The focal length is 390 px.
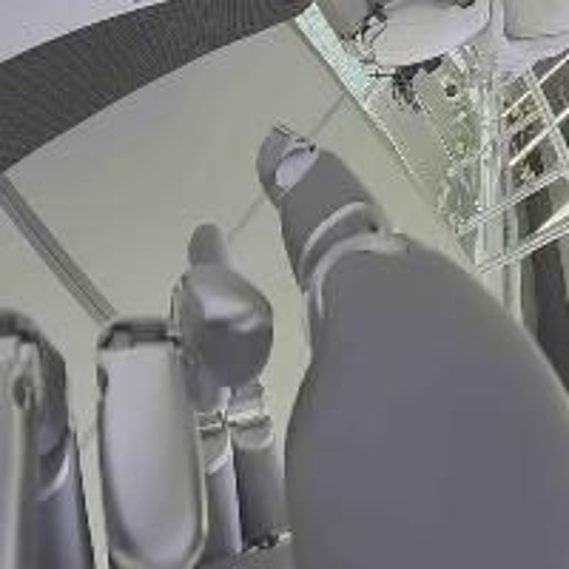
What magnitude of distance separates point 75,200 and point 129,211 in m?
0.154

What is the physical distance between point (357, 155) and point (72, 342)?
95.8 cm

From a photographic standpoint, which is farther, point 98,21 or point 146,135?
point 146,135

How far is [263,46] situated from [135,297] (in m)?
0.706

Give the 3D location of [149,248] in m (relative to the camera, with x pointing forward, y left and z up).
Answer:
(1.056, 0.384, 0.083)

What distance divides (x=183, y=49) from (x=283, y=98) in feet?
2.588

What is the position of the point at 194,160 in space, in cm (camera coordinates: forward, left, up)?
(108.7, 26.2, 29.0)

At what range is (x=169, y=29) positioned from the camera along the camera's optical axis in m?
0.350

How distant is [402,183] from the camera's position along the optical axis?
123.3 cm

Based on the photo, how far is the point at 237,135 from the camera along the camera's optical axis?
43.43 inches

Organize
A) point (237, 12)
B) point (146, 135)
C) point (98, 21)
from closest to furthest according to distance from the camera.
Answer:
point (98, 21) < point (237, 12) < point (146, 135)

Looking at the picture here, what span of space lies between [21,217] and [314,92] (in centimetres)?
92.0

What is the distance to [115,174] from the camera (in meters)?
1.005

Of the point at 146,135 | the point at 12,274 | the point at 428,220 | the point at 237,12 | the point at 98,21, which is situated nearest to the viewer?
the point at 98,21

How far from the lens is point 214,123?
1.072 metres

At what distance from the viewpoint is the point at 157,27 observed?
32.5cm

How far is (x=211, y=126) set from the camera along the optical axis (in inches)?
42.36

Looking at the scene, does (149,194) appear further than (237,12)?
Yes

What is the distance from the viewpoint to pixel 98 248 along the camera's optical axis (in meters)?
0.994

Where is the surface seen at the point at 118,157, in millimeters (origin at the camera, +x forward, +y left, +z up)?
(1005, 466, 287)

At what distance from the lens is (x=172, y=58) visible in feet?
1.362

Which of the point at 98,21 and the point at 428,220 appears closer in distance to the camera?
the point at 98,21

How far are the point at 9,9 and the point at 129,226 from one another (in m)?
0.915
